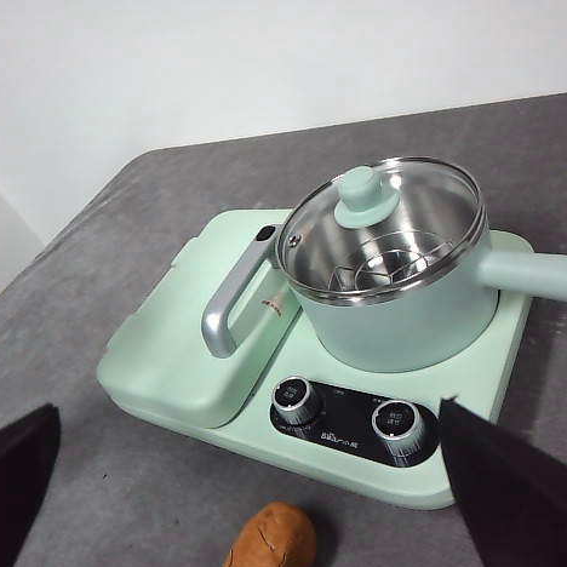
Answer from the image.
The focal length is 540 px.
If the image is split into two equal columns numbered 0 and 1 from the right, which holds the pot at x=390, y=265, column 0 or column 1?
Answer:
Column 0.
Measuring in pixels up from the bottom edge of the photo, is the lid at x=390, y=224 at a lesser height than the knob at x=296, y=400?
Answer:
No.
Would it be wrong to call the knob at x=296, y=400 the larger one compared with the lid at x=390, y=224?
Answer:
Yes.
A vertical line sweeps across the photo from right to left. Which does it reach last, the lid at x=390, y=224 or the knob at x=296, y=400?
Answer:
The knob.
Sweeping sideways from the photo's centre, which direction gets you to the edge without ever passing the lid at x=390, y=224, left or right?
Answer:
Left.
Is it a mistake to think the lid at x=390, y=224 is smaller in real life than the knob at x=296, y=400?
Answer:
Yes.
